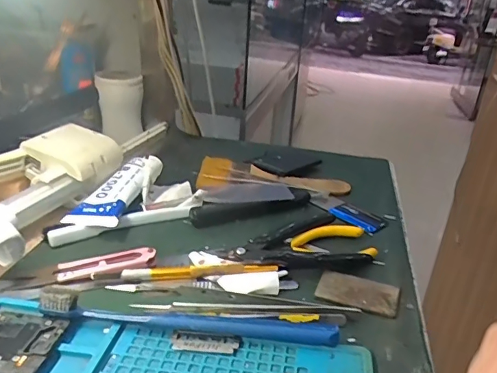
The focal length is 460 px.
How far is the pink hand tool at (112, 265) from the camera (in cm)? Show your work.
Edge pixels: (56, 275), (156, 255)
Real span across the view: about 7.6 cm
Span in pixels = sqrt((156 - 56)^2 + (275 - 255)^2) = 102 px
Depth = focal length * real span / span in pixels = 460 * 7.6 / 102 = 34.3 cm
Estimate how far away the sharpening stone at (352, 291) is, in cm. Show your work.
Edge pixels: (318, 282), (398, 303)
Real span across the view: about 6.3 cm
Span in pixels = sqrt((398 - 318)^2 + (303 - 282)^2) = 83 px
Depth = focal length * real span / span in pixels = 460 * 6.3 / 83 = 34.9 cm
